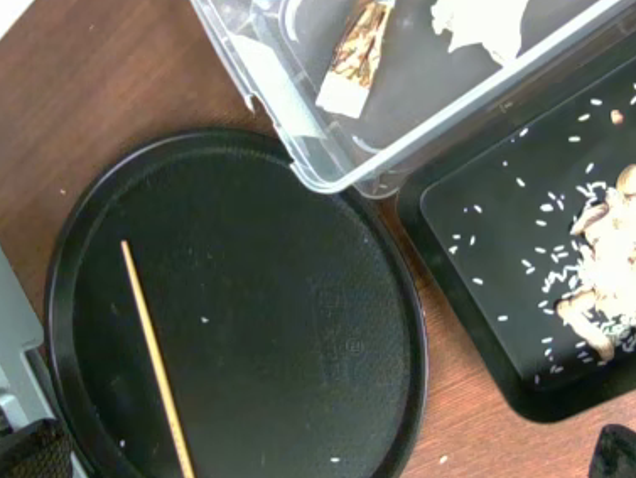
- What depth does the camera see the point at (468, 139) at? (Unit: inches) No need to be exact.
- 15 in
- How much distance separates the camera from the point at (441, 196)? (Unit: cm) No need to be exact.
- 40 cm
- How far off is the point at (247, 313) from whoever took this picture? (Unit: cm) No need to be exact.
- 46 cm
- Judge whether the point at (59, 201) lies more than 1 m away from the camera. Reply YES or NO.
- NO
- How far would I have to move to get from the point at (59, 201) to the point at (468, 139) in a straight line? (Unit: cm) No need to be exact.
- 39 cm
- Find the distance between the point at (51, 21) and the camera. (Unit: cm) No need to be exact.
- 52 cm
